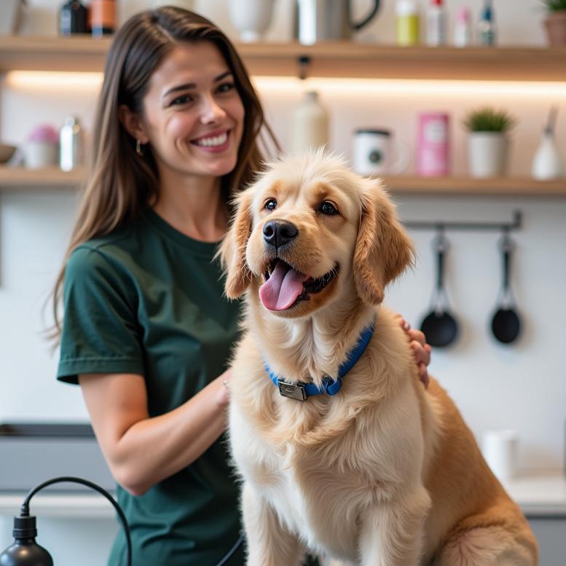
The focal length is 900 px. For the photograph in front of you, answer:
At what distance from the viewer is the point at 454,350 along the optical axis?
3183 mm

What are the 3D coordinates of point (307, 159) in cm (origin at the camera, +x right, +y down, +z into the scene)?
(4, -18, 134)

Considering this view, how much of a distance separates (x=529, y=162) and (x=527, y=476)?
1107mm

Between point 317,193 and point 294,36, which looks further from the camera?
point 294,36

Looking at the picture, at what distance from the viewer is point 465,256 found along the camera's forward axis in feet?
10.5

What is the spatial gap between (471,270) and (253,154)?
158cm

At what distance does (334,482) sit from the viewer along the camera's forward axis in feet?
4.03

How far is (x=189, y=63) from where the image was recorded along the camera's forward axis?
1659mm

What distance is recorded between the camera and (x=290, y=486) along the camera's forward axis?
1.25 m

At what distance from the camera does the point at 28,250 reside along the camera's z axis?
3.21 m

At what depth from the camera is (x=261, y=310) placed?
1326mm

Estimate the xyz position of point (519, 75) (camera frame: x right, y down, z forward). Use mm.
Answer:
(810, -710, 3072)

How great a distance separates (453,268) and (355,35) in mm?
879

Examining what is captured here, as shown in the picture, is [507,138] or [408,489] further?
[507,138]

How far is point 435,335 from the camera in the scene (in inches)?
124

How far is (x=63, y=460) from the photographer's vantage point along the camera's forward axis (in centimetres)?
267

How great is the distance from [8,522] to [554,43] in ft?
7.83

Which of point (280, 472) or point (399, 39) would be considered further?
point (399, 39)

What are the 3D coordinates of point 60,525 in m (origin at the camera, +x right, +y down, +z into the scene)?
(-0.76, 0.83, 3.07)

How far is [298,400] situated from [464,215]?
209cm

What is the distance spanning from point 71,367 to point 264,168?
547 mm
